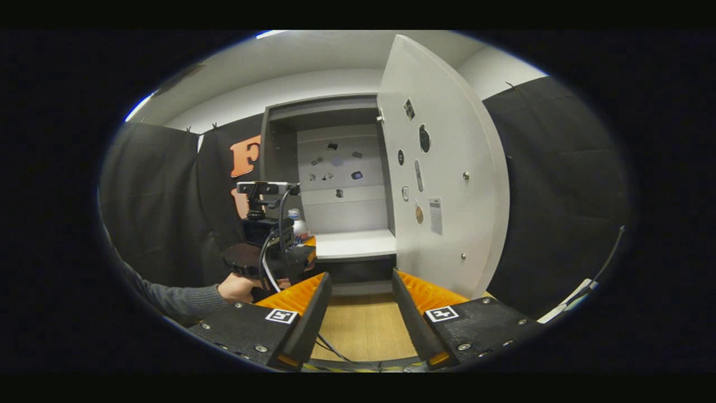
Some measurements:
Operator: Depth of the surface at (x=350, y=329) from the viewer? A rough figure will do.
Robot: 0.47 metres
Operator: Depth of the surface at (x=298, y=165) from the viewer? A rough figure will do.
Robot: 0.72 metres
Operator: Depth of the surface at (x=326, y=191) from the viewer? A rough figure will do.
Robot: 0.77 metres
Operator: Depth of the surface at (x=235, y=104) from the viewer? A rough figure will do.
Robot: 0.79 metres
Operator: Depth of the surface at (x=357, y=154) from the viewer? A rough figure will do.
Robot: 0.79 metres
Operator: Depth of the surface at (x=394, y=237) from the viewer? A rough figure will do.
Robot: 0.69 metres
